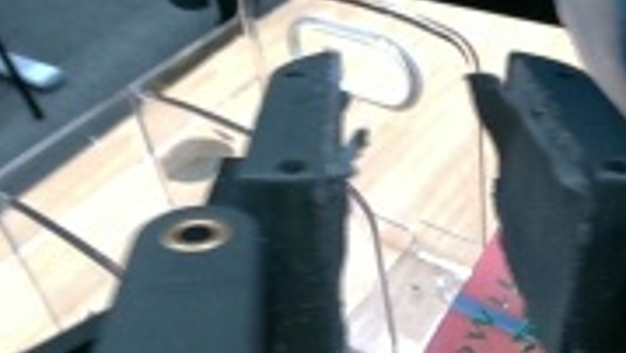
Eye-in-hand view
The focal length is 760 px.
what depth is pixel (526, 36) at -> 56.5 centimetres.
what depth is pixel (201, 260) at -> 7.3 centimetres.
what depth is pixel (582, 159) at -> 8.0 centimetres.
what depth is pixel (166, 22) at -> 206.5 centimetres.
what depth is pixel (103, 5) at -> 219.1 centimetres.
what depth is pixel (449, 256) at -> 41.5 centimetres.
